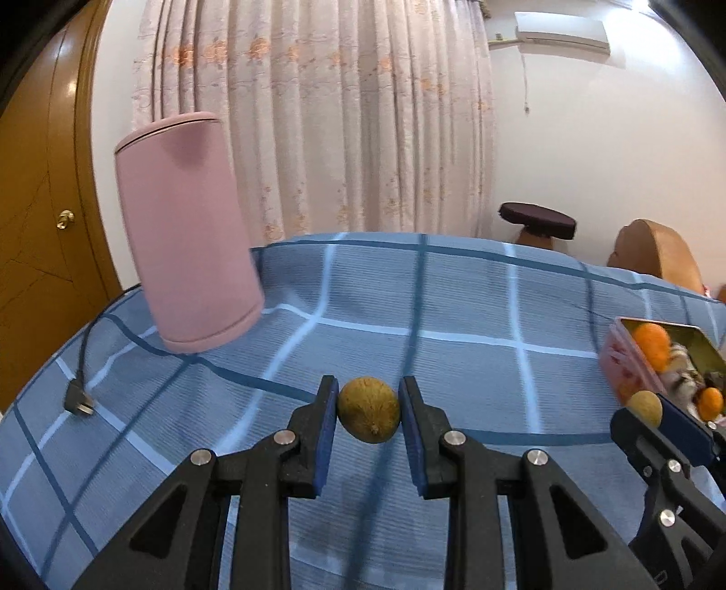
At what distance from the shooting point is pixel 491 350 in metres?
0.232

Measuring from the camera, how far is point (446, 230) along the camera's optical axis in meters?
1.835

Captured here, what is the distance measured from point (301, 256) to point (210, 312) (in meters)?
0.132

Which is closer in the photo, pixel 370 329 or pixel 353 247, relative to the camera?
pixel 370 329

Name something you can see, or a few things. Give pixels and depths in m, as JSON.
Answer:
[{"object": "brownish fruit", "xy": [369, 415], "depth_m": 0.102}]

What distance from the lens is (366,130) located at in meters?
1.076

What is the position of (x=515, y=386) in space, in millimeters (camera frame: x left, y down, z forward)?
(-120, 59, 196)

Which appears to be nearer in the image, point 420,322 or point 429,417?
point 429,417

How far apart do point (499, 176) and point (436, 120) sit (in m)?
1.108

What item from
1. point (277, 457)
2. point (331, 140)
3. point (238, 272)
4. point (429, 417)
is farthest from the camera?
point (331, 140)

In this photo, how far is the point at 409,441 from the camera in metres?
0.087

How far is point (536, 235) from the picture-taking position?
66.12 inches

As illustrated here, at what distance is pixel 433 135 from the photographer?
1358 millimetres

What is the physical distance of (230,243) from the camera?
0.242 meters

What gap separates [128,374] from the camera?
20.6 cm

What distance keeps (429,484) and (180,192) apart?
0.838 ft

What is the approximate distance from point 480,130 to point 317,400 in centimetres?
232.7

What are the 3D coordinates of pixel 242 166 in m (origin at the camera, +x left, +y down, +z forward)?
(0.410, -0.490, 0.777)
